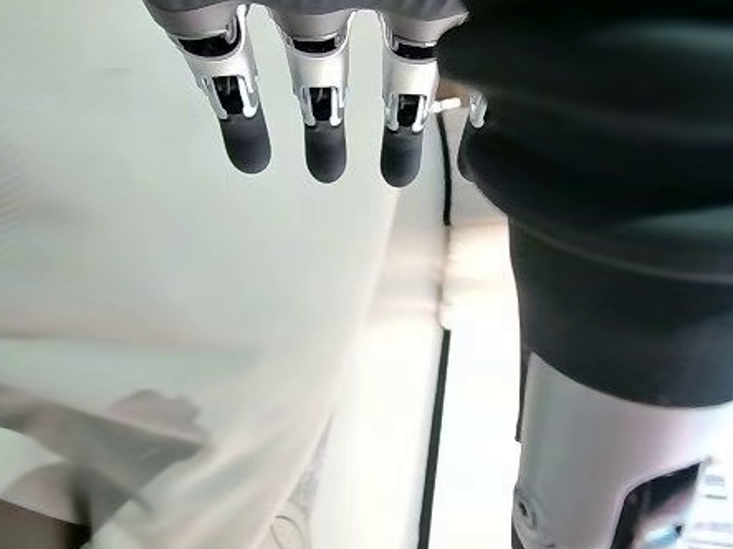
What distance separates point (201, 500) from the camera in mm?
408

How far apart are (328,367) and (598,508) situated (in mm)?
347

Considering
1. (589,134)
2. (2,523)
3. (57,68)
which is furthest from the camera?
(2,523)

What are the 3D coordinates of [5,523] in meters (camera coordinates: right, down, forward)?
(-0.256, 0.177, 0.361)

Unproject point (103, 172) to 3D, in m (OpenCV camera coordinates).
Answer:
(-0.121, -0.047, 0.237)

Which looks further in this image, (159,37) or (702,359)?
(159,37)

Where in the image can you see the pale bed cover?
(12, 187)

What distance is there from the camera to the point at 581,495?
106 mm

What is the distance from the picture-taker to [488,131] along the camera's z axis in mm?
74

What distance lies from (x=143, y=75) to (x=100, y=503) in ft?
1.12

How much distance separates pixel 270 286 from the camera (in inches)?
13.47

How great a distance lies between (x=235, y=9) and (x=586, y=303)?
0.08m

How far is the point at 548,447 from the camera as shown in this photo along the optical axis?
10.2 centimetres

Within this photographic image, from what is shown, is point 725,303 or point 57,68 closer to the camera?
point 725,303

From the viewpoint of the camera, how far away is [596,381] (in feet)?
0.28

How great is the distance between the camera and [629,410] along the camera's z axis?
0.280ft

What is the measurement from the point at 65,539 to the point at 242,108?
1.413ft

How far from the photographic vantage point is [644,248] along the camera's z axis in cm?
6.3
